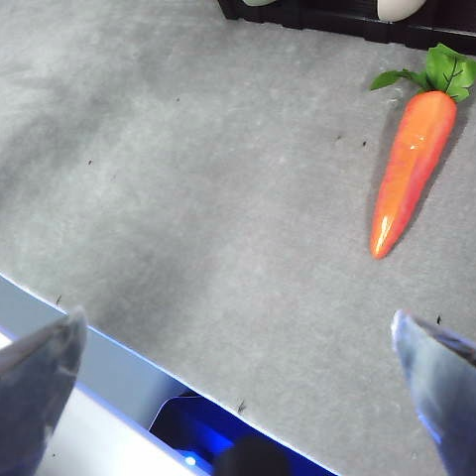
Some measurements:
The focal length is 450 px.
Measured in the wrist cam image, the carrot seen at x=426, y=124's vertical distance from the end effector's aim line is 2.8 cm up.
The arm's lateral step to align the jaws with the carrot seen at x=426, y=124 is 14.3 cm right.
Judging by eye, the carrot seen at x=426, y=124 is 34.8 cm from the camera.
